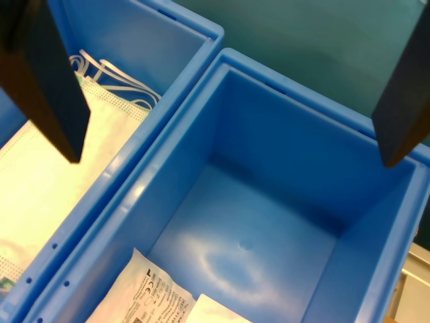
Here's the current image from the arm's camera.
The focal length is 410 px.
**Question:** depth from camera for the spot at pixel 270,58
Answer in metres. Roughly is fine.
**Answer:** Around 0.37 metres.

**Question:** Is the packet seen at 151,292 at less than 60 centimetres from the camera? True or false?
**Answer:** True.

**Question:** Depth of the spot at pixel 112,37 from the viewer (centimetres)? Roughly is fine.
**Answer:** Around 33 centimetres.

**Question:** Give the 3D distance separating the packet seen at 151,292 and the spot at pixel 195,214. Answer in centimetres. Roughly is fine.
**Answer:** Around 7 centimetres.

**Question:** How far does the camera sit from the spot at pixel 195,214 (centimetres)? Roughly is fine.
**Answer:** Around 33 centimetres.

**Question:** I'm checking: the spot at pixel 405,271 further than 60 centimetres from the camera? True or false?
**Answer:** False.

